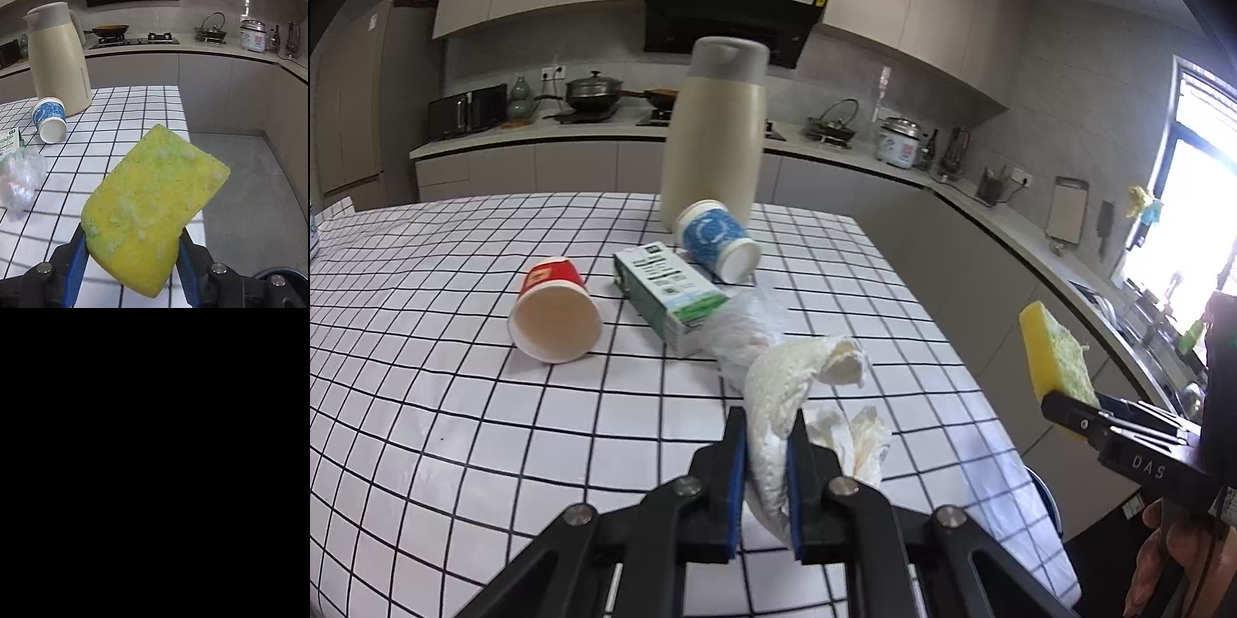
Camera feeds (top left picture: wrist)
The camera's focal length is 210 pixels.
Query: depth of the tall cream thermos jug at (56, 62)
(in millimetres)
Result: 360 mm
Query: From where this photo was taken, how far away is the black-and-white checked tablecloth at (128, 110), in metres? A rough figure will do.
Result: 0.44 m
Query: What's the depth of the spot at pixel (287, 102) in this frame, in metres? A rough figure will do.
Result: 1.36 m
